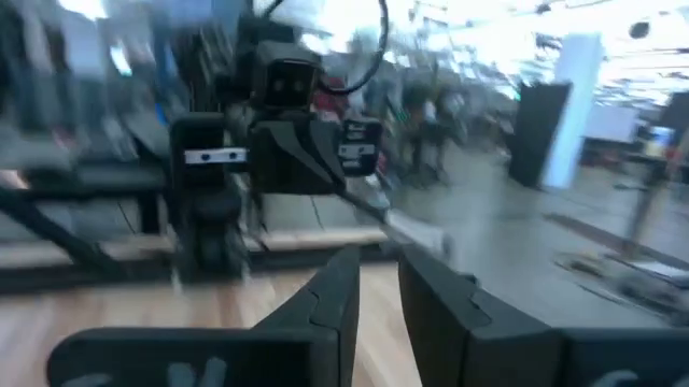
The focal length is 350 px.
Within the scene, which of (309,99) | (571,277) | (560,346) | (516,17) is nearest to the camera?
(560,346)

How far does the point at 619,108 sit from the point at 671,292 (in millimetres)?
2729

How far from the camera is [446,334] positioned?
6.9 centimetres

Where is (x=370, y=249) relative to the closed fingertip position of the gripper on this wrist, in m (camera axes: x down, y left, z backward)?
(0.097, -0.042, -0.622)

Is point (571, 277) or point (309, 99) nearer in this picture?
point (309, 99)

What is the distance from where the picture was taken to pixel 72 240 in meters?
0.491

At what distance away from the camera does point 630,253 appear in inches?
117.30

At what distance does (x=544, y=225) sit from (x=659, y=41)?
253.2 cm

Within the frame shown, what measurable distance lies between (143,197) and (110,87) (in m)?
2.250

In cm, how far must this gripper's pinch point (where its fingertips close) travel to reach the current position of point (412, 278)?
2.2

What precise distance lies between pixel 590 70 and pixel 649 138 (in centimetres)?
235.9

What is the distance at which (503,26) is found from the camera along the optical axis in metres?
4.826

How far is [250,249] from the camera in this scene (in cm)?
65.9

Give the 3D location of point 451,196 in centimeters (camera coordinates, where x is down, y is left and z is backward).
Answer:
(2.4, -141.0, -466.9)

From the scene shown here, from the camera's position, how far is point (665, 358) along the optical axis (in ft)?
0.119

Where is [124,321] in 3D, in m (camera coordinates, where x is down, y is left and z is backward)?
(0.167, 0.290, -0.455)

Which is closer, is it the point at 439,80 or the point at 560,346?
the point at 560,346

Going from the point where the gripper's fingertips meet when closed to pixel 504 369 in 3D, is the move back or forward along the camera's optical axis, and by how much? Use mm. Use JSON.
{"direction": "back", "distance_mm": 60}

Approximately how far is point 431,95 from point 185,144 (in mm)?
5135

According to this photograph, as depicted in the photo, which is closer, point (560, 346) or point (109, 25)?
point (560, 346)

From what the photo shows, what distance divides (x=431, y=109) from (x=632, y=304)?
133.46 inches

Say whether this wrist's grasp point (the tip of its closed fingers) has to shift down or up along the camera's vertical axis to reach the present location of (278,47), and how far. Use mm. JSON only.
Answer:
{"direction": "up", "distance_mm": 144}

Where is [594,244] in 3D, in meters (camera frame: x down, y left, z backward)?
(0.506, -2.505, -3.494)

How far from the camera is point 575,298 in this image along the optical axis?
2454 millimetres

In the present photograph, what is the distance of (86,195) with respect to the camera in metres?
0.785

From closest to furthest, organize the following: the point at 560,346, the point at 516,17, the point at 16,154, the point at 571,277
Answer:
the point at 560,346 < the point at 16,154 < the point at 571,277 < the point at 516,17

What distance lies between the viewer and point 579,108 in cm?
480.0
